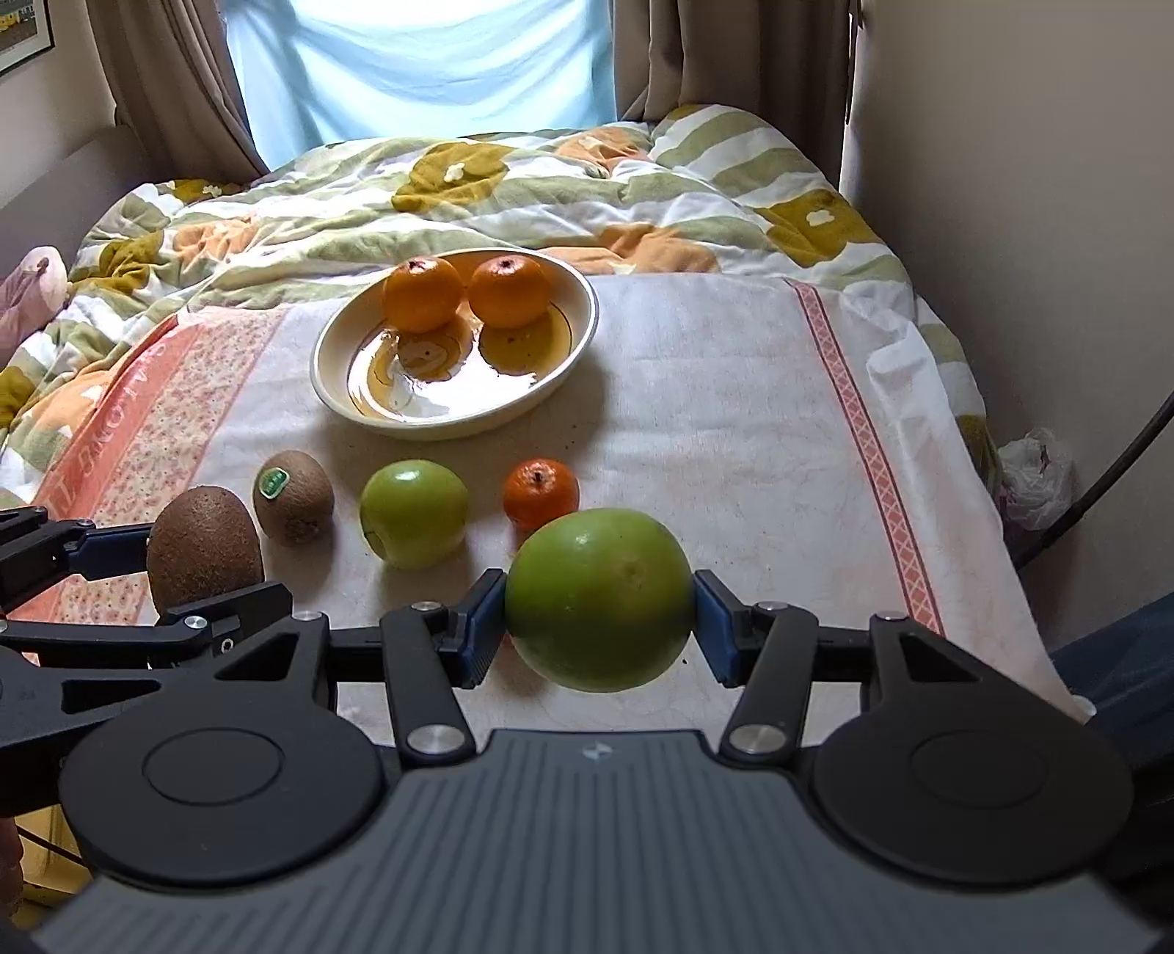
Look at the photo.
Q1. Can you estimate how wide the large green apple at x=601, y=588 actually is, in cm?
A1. It's about 4.3 cm across.

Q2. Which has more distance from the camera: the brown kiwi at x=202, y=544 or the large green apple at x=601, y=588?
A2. The brown kiwi, I'd say.

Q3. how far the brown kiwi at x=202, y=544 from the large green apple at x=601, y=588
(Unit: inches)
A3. Straight line: 5.3 in.

